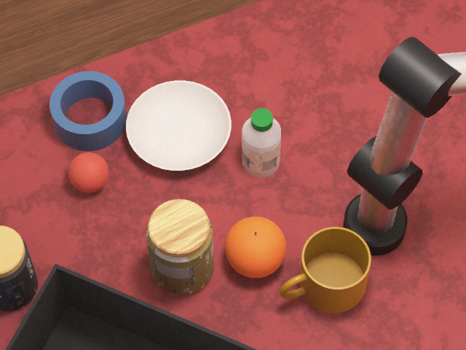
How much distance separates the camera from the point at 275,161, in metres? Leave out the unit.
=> 1.85
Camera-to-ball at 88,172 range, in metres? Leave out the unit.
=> 1.82
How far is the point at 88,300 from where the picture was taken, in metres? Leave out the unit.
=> 1.72
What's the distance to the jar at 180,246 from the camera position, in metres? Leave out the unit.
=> 1.68
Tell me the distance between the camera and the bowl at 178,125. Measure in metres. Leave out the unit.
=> 1.91
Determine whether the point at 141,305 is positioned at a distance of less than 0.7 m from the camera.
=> no
